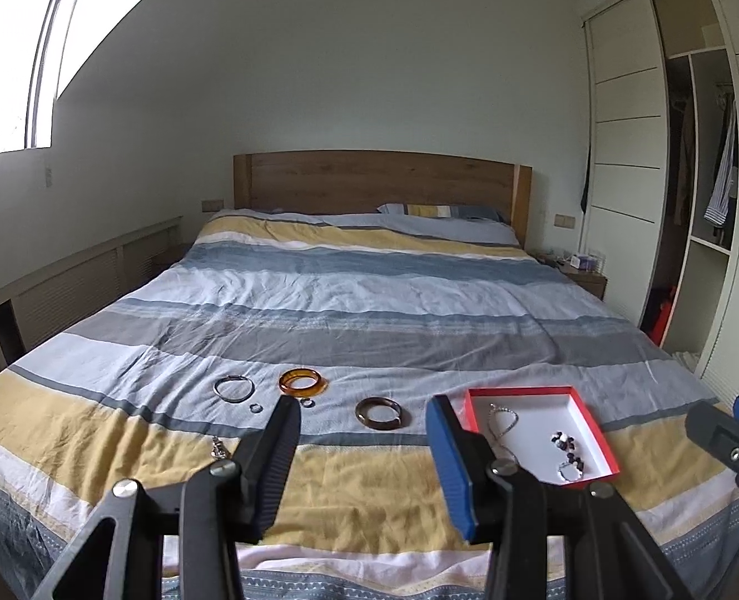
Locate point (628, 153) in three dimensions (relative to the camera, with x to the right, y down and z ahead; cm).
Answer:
(151.8, -88.2, 143.8)

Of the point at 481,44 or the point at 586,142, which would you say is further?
the point at 586,142

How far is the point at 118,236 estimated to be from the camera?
1453mm

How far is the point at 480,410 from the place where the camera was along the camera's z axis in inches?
20.50

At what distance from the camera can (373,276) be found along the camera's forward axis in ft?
3.82

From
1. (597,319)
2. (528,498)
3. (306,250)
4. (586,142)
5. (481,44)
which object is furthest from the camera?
(586,142)

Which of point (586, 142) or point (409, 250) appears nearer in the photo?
point (409, 250)

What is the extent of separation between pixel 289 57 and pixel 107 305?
181.6cm

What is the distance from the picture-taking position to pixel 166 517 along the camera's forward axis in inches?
2.39

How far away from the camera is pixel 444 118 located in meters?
1.86

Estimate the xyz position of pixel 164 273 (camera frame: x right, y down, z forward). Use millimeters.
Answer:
(-758, -107, 1104)

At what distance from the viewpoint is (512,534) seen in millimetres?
56

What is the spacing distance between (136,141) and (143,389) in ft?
5.58

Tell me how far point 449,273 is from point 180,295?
92.7 centimetres

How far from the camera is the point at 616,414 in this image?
1.581ft

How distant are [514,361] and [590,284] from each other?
5.089ft

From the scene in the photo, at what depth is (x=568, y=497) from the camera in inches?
2.72

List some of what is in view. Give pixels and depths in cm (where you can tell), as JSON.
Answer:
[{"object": "thin silver bangle", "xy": [234, 387]}, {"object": "red tray", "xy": [594, 433], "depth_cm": 42.2}, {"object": "low panelled ledge", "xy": [35, 295]}, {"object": "wooden headboard", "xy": [380, 181], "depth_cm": 194.6}, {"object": "wardrobe", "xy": [703, 162]}, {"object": "brown bangle", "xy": [380, 413]}]
